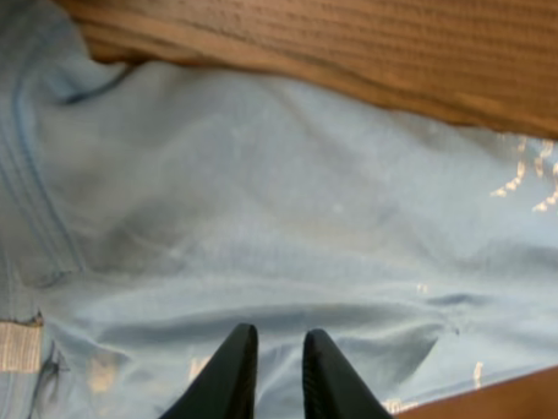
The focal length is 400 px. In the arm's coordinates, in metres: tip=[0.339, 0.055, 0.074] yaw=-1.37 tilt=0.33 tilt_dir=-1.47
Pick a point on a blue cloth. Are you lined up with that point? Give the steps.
Blue cloth: at (187, 201)
Going straight down, the gripper lands at: (216, 193)
Gap right in the picture ≈ -0.013 m
Gap up in the picture ≈ -0.002 m
Picture right, in the arm's axes = (cos(yaw), sin(yaw)) = (cos(-1.37), sin(-1.37)) = (0.199, -0.980)
Picture up, in the arm's axes = (-sin(yaw), cos(yaw)) = (0.980, 0.199)
Move = gap right * picture right + gap up * picture up = -0.013 * (0.199, -0.980) + (-0.002) * (0.980, 0.199) = (-0.005, 0.012) m
Goal = tip + move = (0.339, 0.055) + (-0.005, 0.012) = (0.334, 0.067) m
Distance to move = sqrt((-0.005)^2 + 0.012^2) = 0.013 m
Lined up (within 0.02 m)? 0.013 < 0.02, so yes
